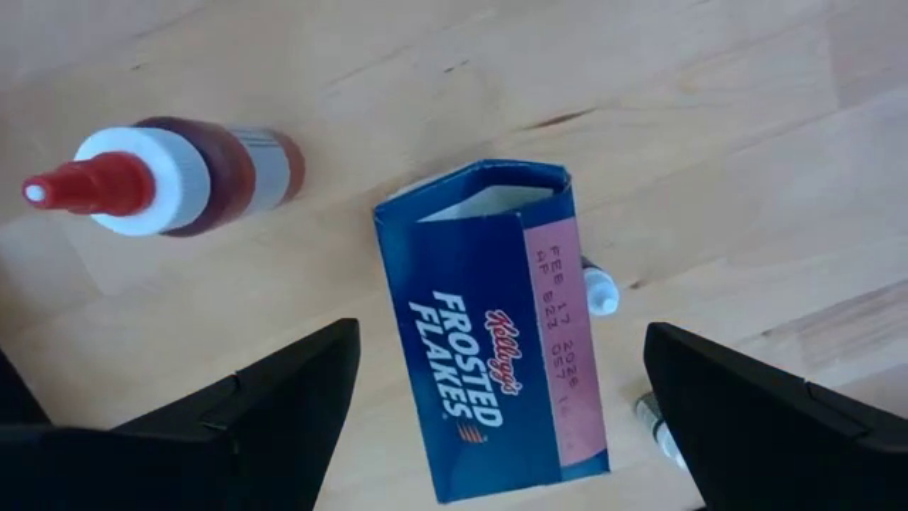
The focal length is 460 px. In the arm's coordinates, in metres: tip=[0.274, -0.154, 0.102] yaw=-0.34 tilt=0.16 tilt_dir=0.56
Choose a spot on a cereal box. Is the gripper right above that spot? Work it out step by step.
Cereal box: at (488, 365)
Going straight down, the gripper lands at: (500, 340)
Error right in the picture ~ -0.005 m
Error up in the picture ~ -0.001 m
Picture right, in the arm's axes = (cos(yaw), sin(yaw)) = (cos(-0.34), sin(-0.34)) = (0.943, -0.333)
Picture up, in the arm's axes = (-sin(yaw), cos(yaw)) = (0.333, 0.943)
Move = error right * picture right + error up * picture up = -0.005 * (0.943, -0.333) + (-0.001) * (0.333, 0.943) = (-0.005, 0.001) m
New position = tip + move = (0.274, -0.154) + (-0.005, 0.001) = (0.269, -0.153) m
Distance to move = sqrt((-0.005)**2 + 0.001**2) = 0.005 m
Lined up (within 0.02 m)? 0.005 < 0.02, so yes
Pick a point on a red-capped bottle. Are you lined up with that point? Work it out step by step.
Red-capped bottle: at (162, 176)
Going straight down, the gripper lands at: (500, 340)
Error right in the picture ~ -0.082 m
Error up in the picture ~ 0.039 m
Picture right, in the arm's axes = (cos(yaw), sin(yaw)) = (cos(-0.34), sin(-0.34)) = (0.943, -0.333)
Picture up, in the arm's axes = (-sin(yaw), cos(yaw)) = (0.333, 0.943)
Move = error right * picture right + error up * picture up = -0.082 * (0.943, -0.333) + 0.039 * (0.333, 0.943) = (-0.064, 0.064) m
New position = tip + move = (0.274, -0.154) + (-0.064, 0.064) = (0.210, -0.090) m
Distance to move = sqrt((-0.064)**2 + 0.064**2) = 0.091 m
Lined up (within 0.02 m)? 0.091 >= 0.02, so no
